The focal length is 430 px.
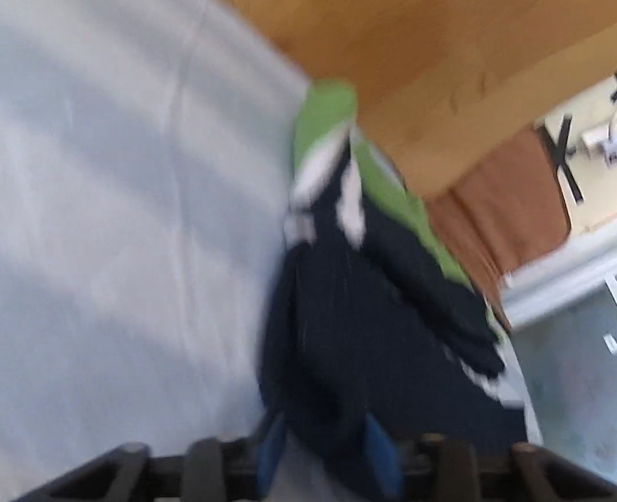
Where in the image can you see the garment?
(366, 350)

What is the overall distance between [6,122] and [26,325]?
0.285 ft

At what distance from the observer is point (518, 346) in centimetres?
80.2

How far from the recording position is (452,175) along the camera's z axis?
2.156ft

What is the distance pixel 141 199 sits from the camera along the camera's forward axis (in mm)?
178

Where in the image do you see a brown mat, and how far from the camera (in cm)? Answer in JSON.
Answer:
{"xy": [510, 212], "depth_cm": 72.8}

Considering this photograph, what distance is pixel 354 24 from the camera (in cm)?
50.4

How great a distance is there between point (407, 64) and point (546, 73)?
226 millimetres

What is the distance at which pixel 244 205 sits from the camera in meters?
0.242

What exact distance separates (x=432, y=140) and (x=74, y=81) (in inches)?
21.93

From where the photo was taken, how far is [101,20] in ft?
0.722

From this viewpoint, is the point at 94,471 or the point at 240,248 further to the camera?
the point at 240,248

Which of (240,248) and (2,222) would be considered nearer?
(2,222)

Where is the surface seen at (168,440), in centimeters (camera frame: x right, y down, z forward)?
(-4.9, 6.2, 12.8)

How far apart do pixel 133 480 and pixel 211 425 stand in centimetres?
7.5

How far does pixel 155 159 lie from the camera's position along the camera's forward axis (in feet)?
0.653

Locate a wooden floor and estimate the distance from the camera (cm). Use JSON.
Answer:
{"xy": [435, 40], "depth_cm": 51.9}

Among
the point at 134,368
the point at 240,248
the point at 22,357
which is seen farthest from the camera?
the point at 240,248

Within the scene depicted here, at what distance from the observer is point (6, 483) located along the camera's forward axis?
0.259 feet

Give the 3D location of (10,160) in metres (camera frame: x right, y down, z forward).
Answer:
(-0.112, -0.039, 0.130)
